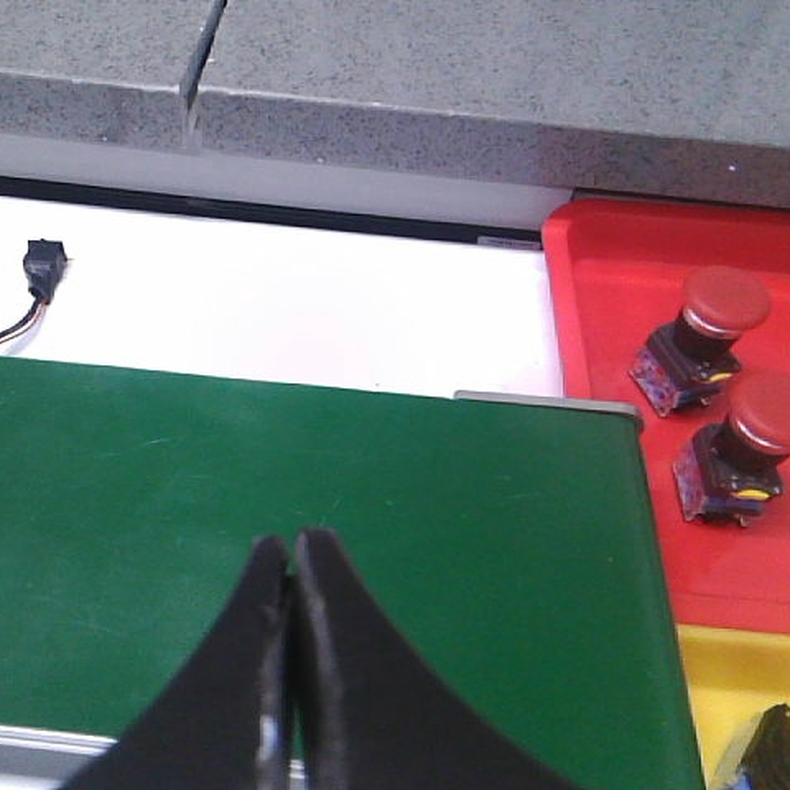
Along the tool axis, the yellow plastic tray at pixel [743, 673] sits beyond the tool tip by 6.7 inches.
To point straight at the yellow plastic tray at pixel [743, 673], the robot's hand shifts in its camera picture down.
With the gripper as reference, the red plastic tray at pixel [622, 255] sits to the right.
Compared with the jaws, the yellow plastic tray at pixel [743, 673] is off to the right.
